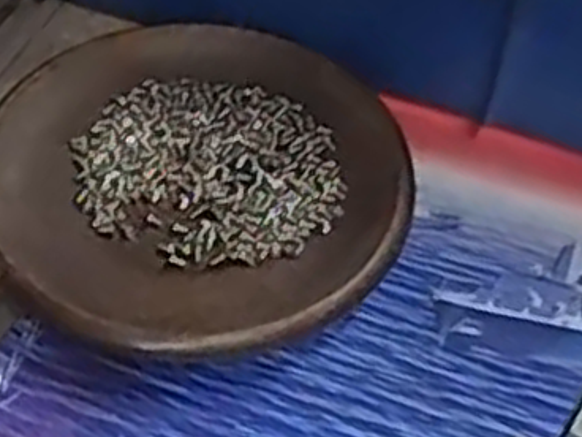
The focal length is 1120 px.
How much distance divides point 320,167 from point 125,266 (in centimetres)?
6.1

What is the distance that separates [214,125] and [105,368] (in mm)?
82

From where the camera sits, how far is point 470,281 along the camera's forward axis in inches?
11.75

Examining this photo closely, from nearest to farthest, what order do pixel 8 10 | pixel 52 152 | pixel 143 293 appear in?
pixel 143 293 < pixel 52 152 < pixel 8 10

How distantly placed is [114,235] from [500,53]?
113 mm

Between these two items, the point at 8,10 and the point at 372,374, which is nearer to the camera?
the point at 372,374

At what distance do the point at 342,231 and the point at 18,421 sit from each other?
0.318 feet

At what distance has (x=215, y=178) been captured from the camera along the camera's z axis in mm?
309

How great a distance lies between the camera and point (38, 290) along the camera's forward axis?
0.268 m

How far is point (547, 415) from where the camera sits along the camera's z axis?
272 mm

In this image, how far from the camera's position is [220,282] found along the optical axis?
0.287 metres

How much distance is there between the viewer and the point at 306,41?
0.326 m

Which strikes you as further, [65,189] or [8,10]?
[8,10]

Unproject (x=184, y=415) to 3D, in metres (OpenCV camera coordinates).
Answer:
(-0.026, 0.047, 0.268)

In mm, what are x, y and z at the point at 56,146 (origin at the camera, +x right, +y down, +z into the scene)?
(-66, -20, 310)

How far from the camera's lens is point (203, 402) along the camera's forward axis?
270 millimetres

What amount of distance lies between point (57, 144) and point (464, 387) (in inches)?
5.04

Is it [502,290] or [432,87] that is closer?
[502,290]

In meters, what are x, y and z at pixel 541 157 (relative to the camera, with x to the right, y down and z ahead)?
(0.072, -0.018, 0.329)

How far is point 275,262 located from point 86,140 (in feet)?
0.218

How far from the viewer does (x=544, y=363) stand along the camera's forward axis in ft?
0.923

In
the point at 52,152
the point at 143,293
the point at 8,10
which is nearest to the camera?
the point at 143,293

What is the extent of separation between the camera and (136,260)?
0.291 m
